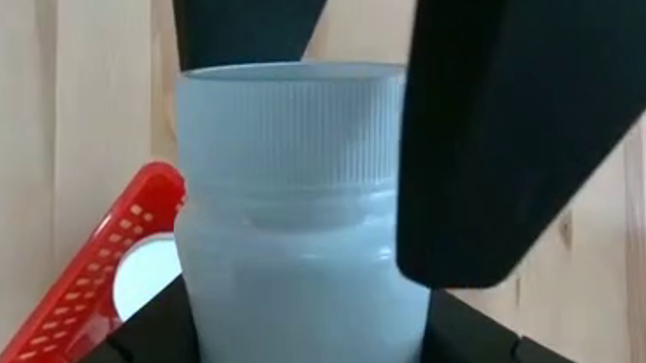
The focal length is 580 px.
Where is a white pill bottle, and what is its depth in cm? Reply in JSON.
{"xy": [306, 302], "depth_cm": 6.9}
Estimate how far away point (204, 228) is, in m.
0.073
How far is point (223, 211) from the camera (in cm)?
7.1
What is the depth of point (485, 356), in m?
0.070
